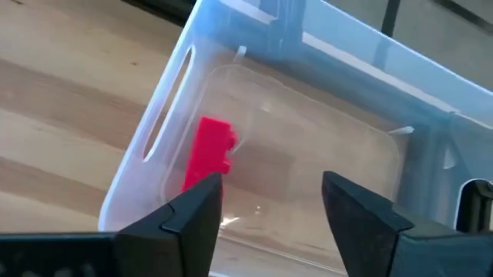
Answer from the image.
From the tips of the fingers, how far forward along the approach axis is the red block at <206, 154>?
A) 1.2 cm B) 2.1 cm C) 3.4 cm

C) 3.4 cm

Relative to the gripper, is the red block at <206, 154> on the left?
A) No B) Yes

B) Yes

